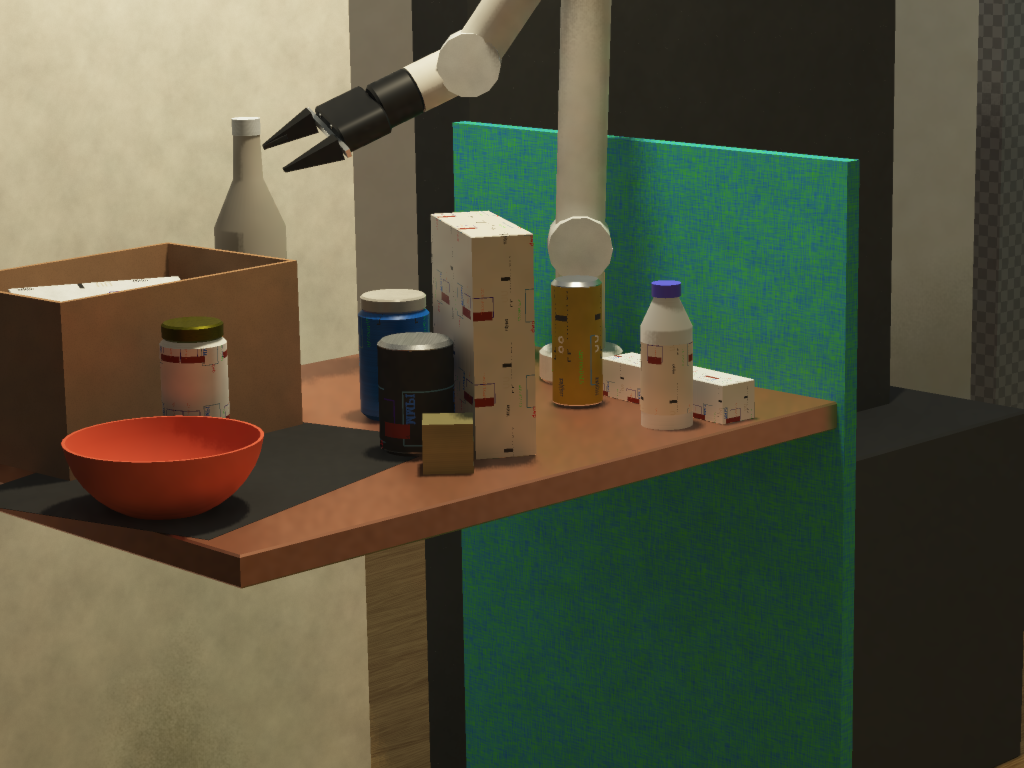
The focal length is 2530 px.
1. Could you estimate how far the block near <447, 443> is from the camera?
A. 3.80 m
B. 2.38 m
B
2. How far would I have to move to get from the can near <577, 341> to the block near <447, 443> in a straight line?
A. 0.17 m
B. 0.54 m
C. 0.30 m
C
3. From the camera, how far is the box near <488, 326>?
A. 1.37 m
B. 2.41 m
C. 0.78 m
B
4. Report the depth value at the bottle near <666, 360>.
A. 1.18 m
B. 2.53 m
B
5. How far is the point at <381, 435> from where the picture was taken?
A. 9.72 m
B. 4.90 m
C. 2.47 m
C
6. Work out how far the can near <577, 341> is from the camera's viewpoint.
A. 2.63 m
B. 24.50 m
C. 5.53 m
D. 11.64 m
A
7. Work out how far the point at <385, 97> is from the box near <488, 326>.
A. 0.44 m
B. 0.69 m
A
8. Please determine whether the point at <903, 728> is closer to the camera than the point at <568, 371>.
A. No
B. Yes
A
